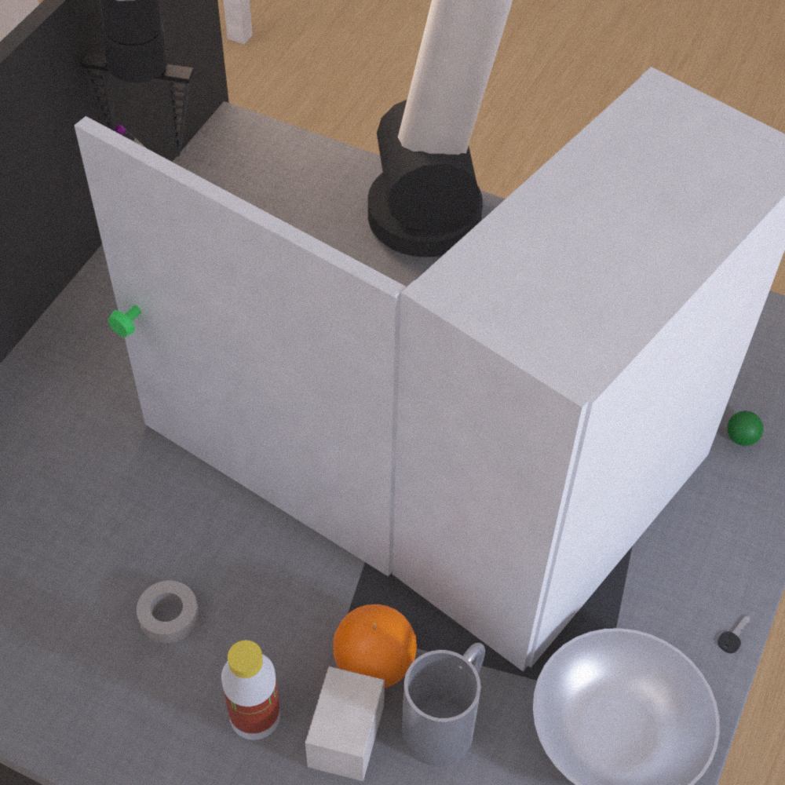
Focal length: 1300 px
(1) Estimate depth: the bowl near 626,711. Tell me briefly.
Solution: Roughly 1.24 m.
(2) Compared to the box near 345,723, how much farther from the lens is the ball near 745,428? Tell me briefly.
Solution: Something like 0.23 m.
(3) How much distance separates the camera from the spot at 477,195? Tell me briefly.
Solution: 1.53 m, roughly.
